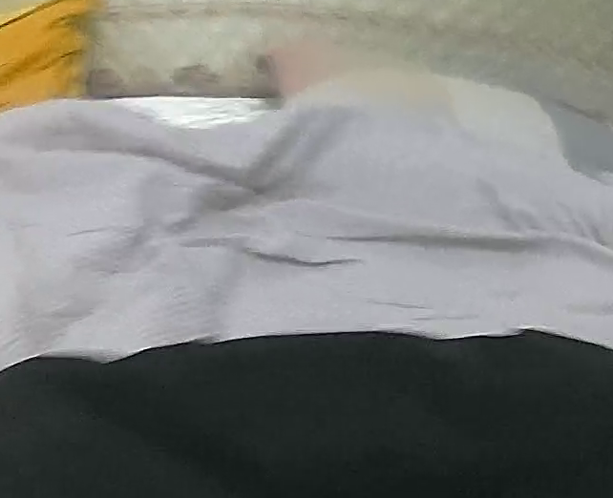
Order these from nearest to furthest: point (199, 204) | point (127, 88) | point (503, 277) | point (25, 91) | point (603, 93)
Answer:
1. point (199, 204)
2. point (503, 277)
3. point (25, 91)
4. point (127, 88)
5. point (603, 93)

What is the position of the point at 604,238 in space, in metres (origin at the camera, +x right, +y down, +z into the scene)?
(0.315, -0.027, 0.575)

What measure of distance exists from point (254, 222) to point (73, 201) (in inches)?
5.63

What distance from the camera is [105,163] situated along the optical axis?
1.463 feet

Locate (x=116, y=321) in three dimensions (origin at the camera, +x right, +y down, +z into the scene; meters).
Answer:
(-0.117, 0.043, 0.354)

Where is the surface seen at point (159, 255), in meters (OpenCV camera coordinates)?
(-0.099, 0.003, 0.399)

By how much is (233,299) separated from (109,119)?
0.193 m

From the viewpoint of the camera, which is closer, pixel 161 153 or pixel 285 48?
pixel 161 153

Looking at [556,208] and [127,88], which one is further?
[127,88]

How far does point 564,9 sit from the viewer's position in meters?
1.035

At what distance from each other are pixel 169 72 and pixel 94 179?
1.880 feet

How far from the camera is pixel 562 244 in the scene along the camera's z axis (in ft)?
1.800

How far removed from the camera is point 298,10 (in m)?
0.959

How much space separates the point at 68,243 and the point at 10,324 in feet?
0.261

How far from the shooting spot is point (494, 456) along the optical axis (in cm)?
15.1

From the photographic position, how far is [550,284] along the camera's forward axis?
0.524m

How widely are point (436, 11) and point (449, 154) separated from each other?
0.559m

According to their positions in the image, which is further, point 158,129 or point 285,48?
point 285,48

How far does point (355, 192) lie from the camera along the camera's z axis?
1.713 ft

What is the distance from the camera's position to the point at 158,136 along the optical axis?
47.4cm

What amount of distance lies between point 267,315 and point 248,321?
0.052ft

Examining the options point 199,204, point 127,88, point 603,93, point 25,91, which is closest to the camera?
point 199,204

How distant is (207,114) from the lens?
873mm
